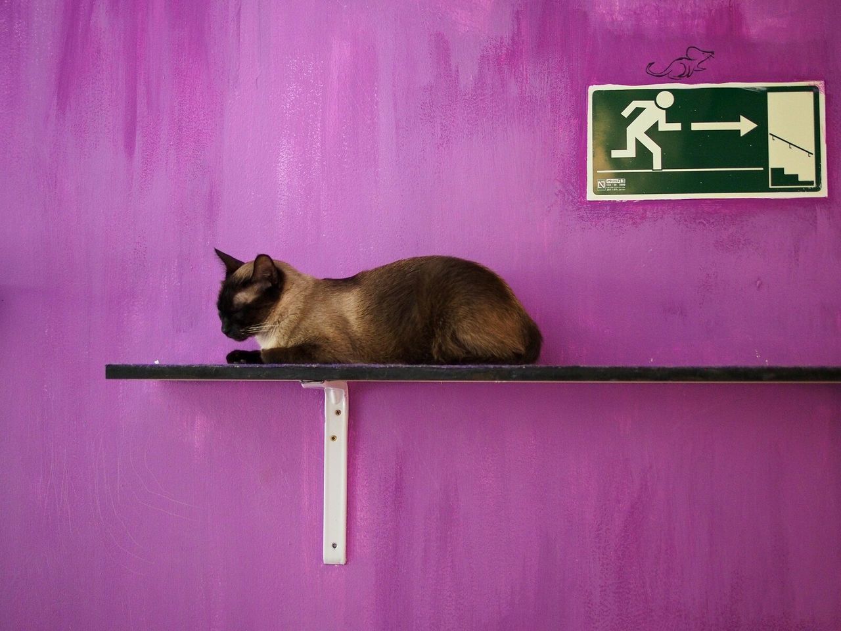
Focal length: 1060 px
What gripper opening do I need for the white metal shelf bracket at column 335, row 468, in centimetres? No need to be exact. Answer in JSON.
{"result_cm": 3}
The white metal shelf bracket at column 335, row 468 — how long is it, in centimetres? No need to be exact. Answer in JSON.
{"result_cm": 23}
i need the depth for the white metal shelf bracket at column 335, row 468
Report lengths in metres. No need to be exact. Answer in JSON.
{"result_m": 1.36}
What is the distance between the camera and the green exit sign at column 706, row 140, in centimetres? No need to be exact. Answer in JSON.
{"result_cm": 137}
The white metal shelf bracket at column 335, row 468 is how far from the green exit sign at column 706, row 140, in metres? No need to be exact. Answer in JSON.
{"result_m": 0.64}
